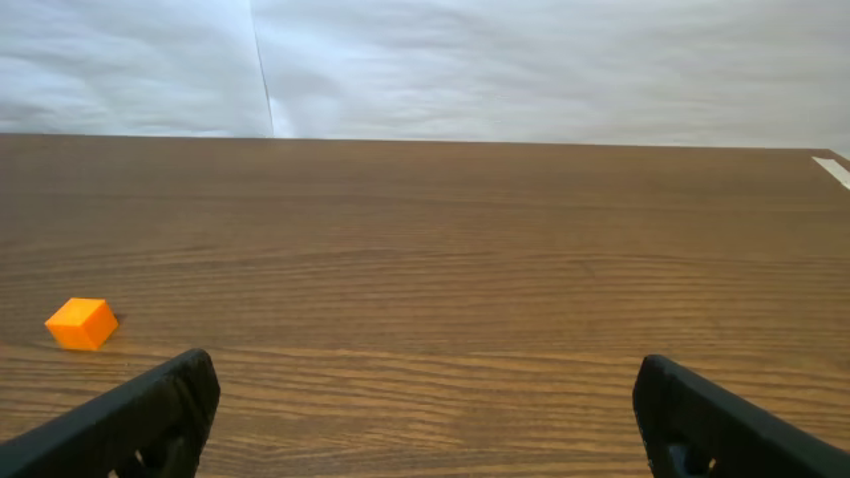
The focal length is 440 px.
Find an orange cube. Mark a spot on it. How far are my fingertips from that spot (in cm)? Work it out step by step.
Where the fingertips would meet: pixel (427, 372), depth ≈ 9.8 cm
Orange cube: pixel (81, 324), depth ≈ 29.8 cm
Forward = object depth − fingertip depth = 29.8 − 9.8 = 20.0 cm
Right of the fingertips ≈ -23.9 cm
Down from the fingertips ≈ 2.7 cm
Total distance = √(forward² + right² + down²) = √(20.0² + (-23.9)² + 2.7²) = 31.3 cm
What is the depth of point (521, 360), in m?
0.309
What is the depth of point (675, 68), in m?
0.543
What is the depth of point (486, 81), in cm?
56.4
